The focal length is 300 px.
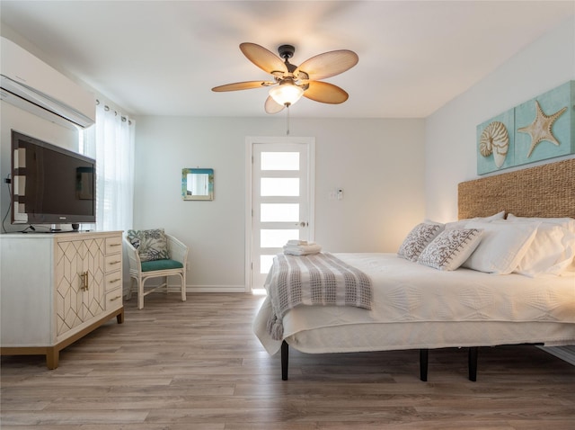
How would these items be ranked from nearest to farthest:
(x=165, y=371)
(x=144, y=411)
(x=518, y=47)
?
1. (x=144, y=411)
2. (x=165, y=371)
3. (x=518, y=47)

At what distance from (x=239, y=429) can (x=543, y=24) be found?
332cm

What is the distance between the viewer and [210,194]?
427 centimetres

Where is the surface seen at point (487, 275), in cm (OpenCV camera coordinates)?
(134, 41, 204)

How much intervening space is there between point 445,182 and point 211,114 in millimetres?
3205

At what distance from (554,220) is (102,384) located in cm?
318

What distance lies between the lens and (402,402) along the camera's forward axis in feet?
5.64

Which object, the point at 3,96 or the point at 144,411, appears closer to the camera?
the point at 144,411

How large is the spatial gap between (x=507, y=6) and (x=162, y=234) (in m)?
4.04

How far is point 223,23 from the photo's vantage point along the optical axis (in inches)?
86.7

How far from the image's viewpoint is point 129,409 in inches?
64.7

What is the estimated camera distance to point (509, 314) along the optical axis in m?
1.88

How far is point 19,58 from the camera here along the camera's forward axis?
2037 millimetres

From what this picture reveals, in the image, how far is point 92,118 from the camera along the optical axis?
2883 millimetres

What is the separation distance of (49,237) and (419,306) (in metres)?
2.43

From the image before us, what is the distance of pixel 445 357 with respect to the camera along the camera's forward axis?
7.41 feet

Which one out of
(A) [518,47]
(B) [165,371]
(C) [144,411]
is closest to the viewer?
(C) [144,411]

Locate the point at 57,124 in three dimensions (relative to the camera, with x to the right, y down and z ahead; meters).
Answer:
(-2.09, -0.82, 2.77)

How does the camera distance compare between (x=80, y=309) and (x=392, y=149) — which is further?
(x=392, y=149)

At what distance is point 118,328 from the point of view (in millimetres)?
2840

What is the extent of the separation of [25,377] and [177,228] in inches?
96.9

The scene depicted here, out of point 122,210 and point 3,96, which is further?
point 122,210

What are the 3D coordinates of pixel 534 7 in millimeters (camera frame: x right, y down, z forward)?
(1649, -1385, 2039)
